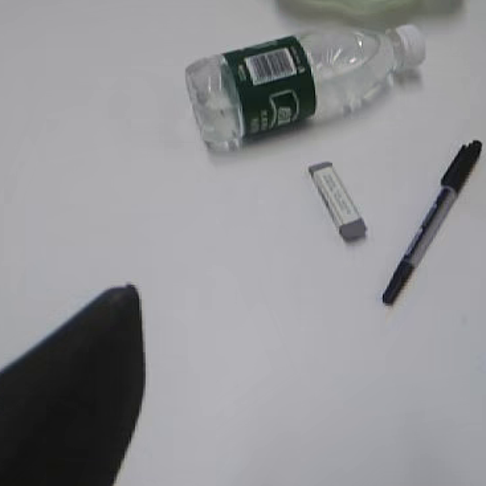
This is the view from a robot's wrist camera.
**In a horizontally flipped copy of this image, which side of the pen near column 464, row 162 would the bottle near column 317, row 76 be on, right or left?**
right

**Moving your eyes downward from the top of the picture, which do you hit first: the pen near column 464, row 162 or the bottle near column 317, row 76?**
the bottle

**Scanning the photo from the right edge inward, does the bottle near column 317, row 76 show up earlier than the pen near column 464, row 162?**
no

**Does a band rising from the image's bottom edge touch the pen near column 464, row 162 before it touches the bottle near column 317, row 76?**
yes

